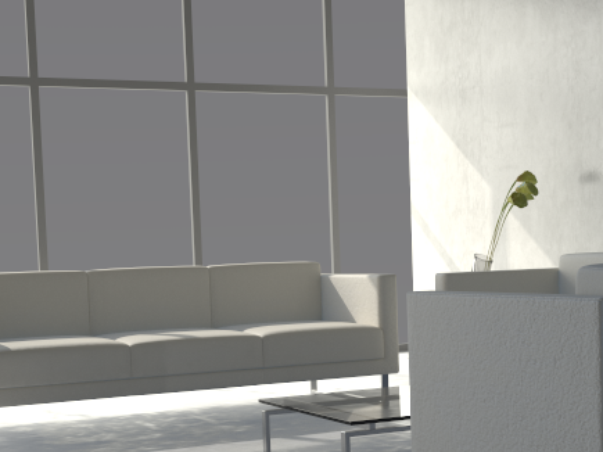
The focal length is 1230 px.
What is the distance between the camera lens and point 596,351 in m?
2.43

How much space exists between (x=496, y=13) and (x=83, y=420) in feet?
9.57

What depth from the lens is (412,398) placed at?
10.2 ft

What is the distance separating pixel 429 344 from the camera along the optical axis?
3039mm

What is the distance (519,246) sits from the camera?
244 inches

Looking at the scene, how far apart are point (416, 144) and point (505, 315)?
175 inches

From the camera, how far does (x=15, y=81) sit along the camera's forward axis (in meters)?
7.31

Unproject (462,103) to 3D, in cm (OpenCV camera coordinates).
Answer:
(87, -66, 667)

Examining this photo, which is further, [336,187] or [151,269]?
[336,187]

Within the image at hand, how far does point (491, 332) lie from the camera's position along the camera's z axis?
278 cm

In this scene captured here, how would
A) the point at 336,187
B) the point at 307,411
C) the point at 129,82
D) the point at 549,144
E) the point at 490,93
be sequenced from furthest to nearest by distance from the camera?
the point at 336,187, the point at 129,82, the point at 490,93, the point at 549,144, the point at 307,411

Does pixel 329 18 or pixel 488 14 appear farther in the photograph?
pixel 329 18

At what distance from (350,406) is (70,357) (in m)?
1.32

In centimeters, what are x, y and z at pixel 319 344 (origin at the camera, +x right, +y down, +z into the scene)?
(8, 51, 523)

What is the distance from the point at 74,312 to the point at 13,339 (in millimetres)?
332

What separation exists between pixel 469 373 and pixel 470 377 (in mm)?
11

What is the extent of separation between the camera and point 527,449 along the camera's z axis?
2656 mm

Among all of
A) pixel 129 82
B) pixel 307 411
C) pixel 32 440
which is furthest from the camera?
pixel 129 82

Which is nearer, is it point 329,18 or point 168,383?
point 168,383

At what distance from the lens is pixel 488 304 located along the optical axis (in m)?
2.79

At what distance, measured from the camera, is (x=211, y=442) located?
4.58 meters

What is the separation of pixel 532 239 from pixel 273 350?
1638 mm

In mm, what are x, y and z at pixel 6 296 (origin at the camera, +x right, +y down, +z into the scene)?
(-1258, 302, 5301)
